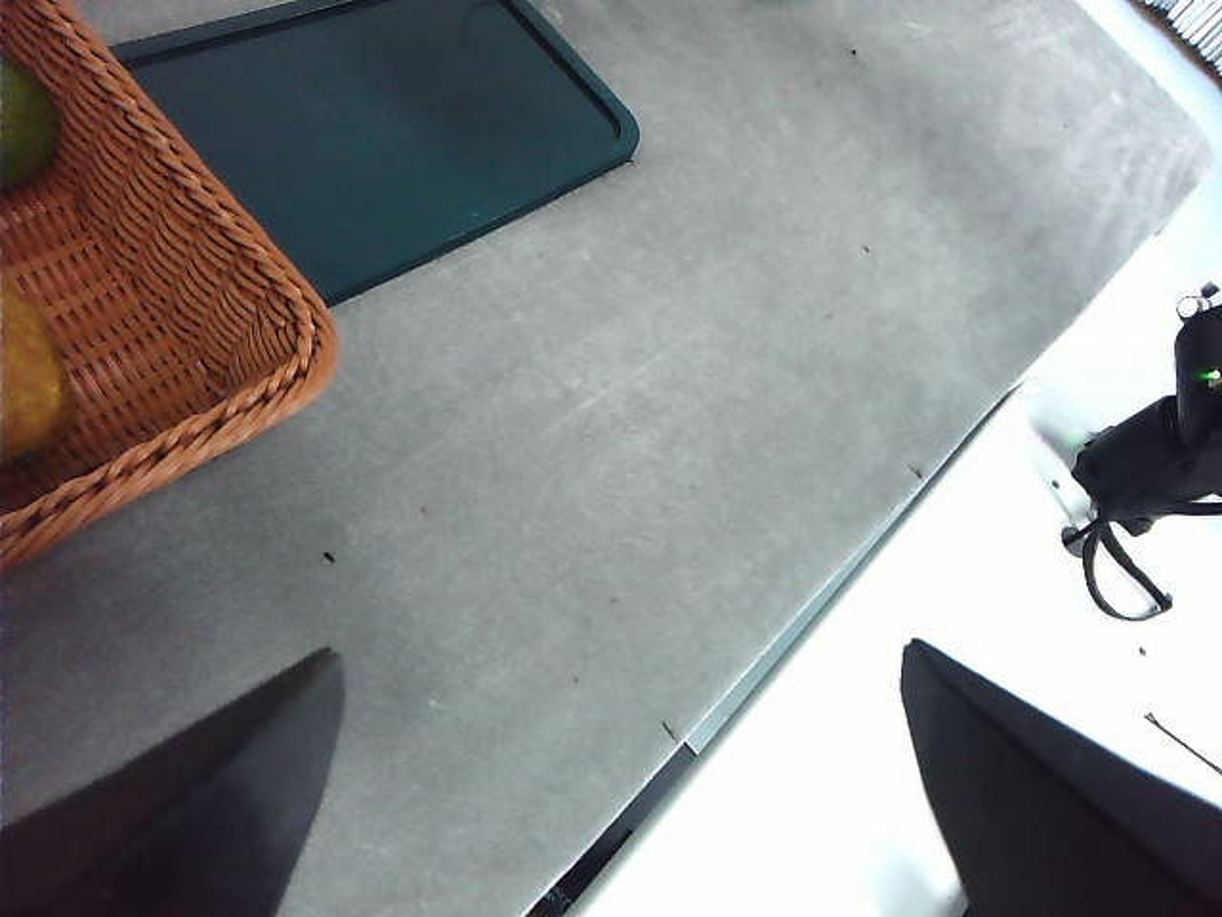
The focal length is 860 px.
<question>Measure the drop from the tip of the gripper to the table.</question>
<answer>234 millimetres</answer>
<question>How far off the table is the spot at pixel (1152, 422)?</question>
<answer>60 millimetres</answer>
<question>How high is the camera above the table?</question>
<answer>348 millimetres</answer>
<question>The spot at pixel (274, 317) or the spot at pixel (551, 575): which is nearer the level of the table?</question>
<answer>The spot at pixel (551, 575)</answer>
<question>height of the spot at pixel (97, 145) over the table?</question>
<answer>43 millimetres</answer>
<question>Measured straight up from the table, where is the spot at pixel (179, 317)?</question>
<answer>17 millimetres</answer>
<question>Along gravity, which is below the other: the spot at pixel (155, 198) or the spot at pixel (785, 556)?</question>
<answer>The spot at pixel (785, 556)</answer>
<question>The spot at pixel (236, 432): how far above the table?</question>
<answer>60 millimetres</answer>
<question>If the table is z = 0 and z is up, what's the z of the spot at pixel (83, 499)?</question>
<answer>64 millimetres</answer>
